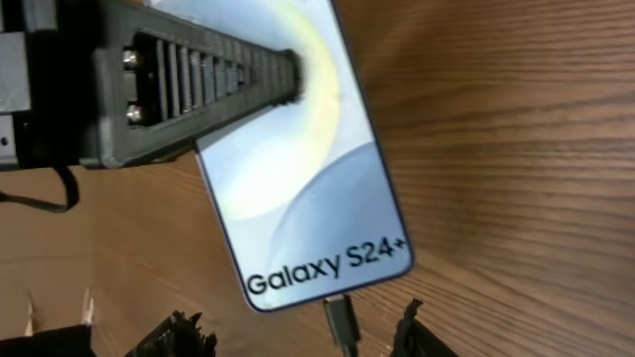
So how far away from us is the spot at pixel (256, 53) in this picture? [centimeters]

16.1cm

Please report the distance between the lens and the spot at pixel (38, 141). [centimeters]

14.5cm

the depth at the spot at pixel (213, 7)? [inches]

6.7in

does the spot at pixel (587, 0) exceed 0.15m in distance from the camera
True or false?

true

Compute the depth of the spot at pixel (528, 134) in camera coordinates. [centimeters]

26.4cm

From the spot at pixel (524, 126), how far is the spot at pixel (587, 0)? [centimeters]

7.6cm

